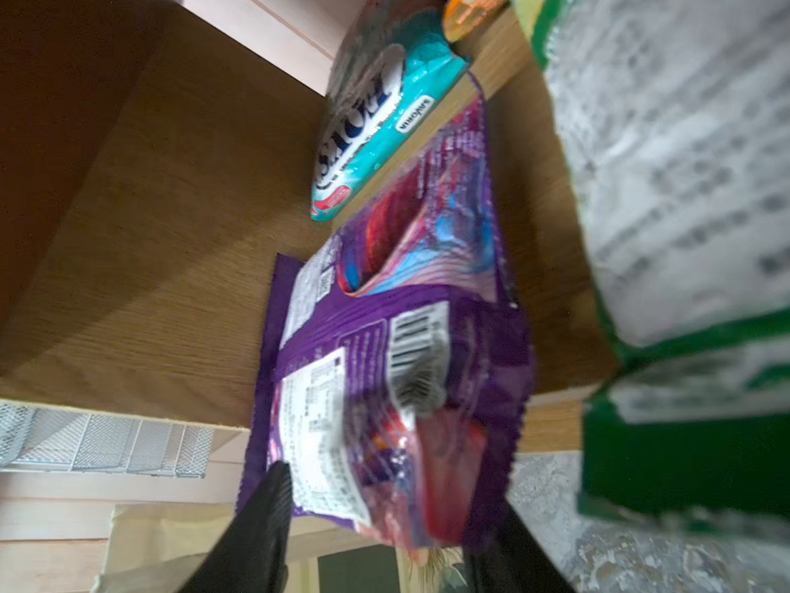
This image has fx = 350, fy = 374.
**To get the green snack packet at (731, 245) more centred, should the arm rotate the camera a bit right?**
yes

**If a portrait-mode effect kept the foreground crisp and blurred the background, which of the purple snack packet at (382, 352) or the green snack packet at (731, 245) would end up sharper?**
the green snack packet

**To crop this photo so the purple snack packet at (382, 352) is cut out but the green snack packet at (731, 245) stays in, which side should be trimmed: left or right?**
left

